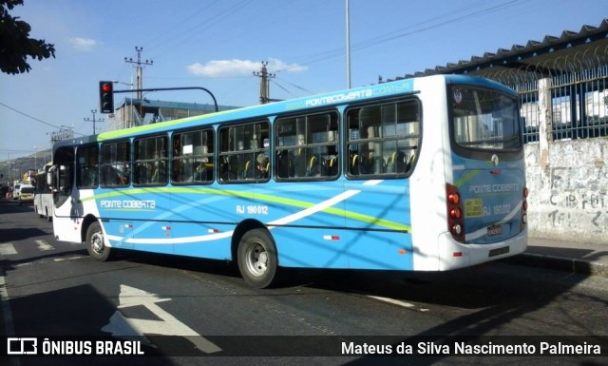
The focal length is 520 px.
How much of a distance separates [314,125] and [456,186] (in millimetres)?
2192

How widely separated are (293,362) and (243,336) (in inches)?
40.3

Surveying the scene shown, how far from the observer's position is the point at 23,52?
775 cm

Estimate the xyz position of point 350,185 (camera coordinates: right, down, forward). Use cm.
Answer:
(60, 4, 682)

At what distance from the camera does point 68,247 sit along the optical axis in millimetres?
14703

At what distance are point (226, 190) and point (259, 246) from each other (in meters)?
1.10

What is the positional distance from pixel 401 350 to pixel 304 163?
314cm

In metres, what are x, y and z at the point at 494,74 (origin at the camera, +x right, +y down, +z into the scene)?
(5.81, -3.30, 15.99)

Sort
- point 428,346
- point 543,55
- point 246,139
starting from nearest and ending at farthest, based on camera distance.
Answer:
point 428,346 → point 246,139 → point 543,55

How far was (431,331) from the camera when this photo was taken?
18.7 ft

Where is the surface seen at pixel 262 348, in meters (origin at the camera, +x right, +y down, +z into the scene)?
(-0.42, 1.67, 5.30)

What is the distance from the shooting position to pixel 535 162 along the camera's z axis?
1245 centimetres

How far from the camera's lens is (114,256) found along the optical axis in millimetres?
12016

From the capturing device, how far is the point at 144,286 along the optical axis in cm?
862

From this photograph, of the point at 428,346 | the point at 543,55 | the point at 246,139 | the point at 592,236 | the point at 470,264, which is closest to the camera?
the point at 428,346

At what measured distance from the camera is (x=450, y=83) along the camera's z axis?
6.23 metres

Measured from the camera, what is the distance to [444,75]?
6.28m

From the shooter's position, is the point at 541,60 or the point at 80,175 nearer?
the point at 80,175

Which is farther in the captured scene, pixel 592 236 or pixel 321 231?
pixel 592 236

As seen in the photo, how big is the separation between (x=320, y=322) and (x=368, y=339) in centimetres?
84

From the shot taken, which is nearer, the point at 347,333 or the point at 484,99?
the point at 347,333

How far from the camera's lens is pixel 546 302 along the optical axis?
6.87 m

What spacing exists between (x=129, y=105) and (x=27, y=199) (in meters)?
12.8
